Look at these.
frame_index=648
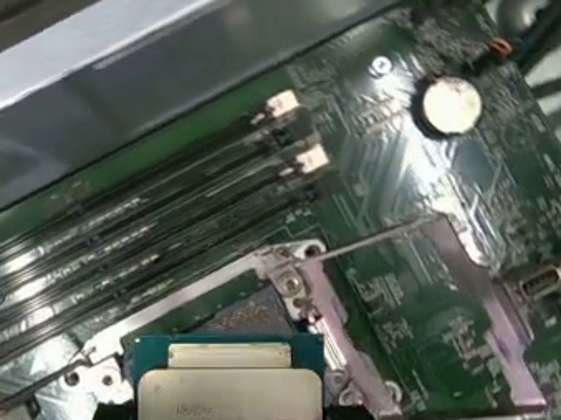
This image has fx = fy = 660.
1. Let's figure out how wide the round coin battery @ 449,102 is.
~2.4 cm
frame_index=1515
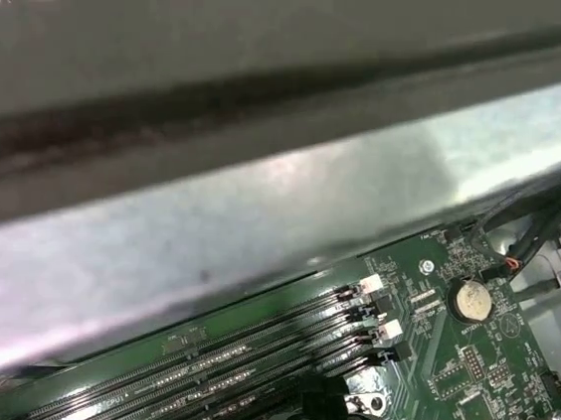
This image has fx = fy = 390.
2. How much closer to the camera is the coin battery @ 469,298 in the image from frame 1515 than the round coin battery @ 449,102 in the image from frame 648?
3.3 cm
